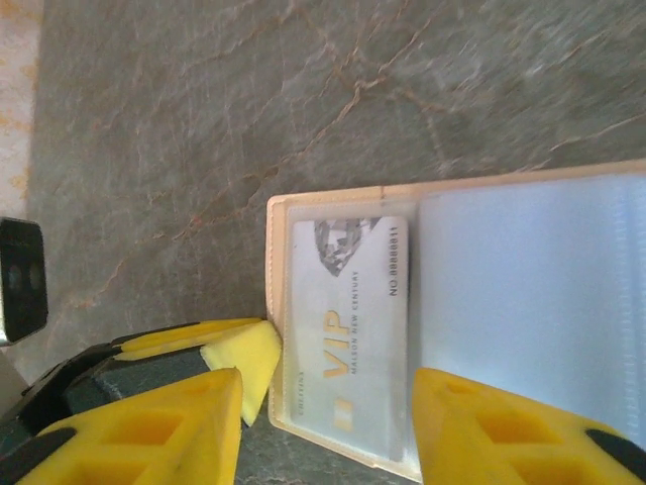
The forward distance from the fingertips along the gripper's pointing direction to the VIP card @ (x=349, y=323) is 5.3 centimeters.
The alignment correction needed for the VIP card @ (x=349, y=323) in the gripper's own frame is 0.8 centimeters right and 2.2 centimeters down.
